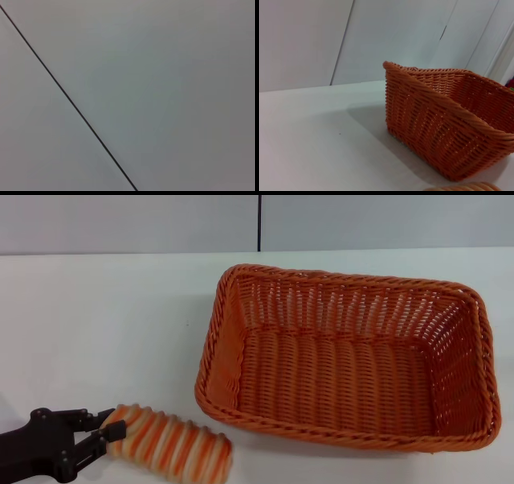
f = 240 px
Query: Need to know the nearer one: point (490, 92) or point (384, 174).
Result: Point (384, 174).
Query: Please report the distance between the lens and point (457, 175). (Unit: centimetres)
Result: Around 29.5 centimeters.
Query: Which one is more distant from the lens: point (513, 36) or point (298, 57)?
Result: Point (513, 36).
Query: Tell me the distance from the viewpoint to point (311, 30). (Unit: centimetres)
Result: Around 36.2 centimeters.
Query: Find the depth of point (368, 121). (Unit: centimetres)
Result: Around 37.8 centimeters.
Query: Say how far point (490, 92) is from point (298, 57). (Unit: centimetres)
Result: Around 37.0 centimeters.
